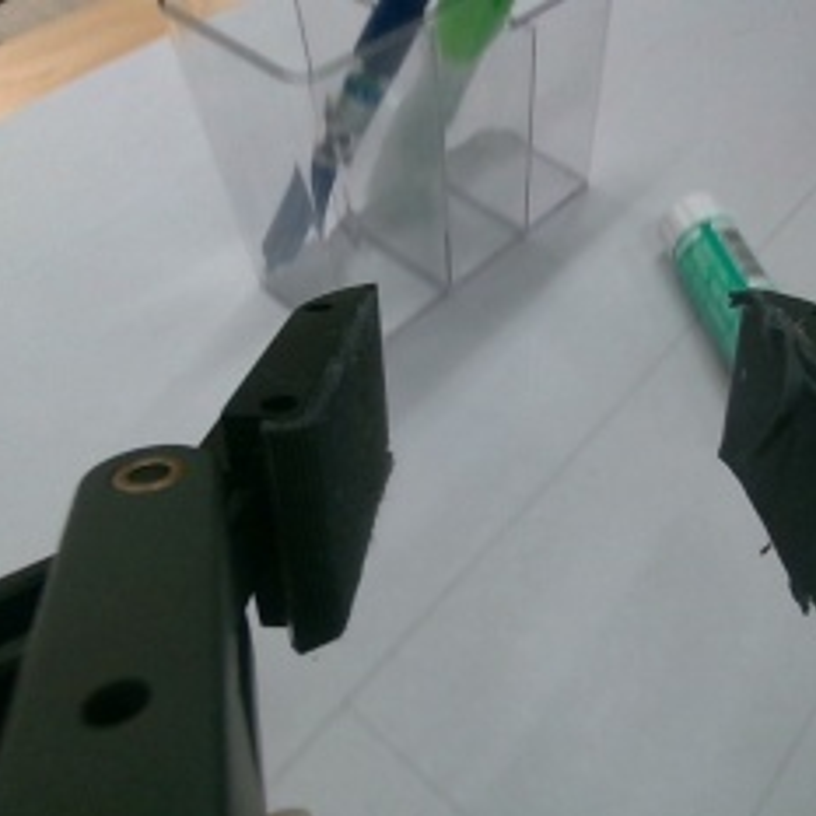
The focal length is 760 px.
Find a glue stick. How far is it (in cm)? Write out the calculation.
Location: (712, 253)
Opposite edges: (689, 291), (751, 252)
Apparent size = sqrt((751 - 689)^2 + (291 - 252)^2) = 73 px
Physical size: about 2.3 cm
Distance = focal length * physical size / apparent size = 760 * 2.3 / 73 = 23.9 cm
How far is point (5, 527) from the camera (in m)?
0.218
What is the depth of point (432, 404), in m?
0.244
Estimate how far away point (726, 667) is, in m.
0.196
